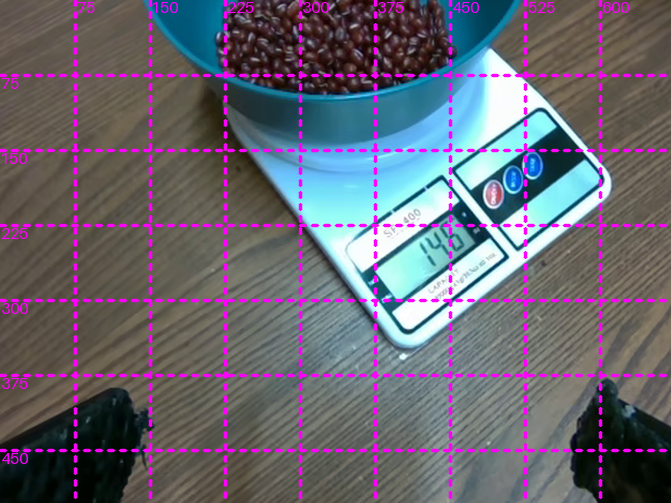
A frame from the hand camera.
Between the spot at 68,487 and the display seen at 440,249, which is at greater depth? The display seen at 440,249 is the farther one.
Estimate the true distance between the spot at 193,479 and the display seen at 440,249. I get 16.3 centimetres.
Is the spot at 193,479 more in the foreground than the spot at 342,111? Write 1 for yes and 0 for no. 0
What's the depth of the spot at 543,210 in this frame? Looks like 24.1 centimetres.
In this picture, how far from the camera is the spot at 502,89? Its depth is about 25.9 centimetres.
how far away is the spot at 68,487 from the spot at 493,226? approx 21.0 centimetres
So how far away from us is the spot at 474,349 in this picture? 23.5 centimetres from the camera.
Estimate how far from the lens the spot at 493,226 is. Maybe 23.9 centimetres.
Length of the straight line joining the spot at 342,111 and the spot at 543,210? Roughly 12.9 centimetres in a straight line.
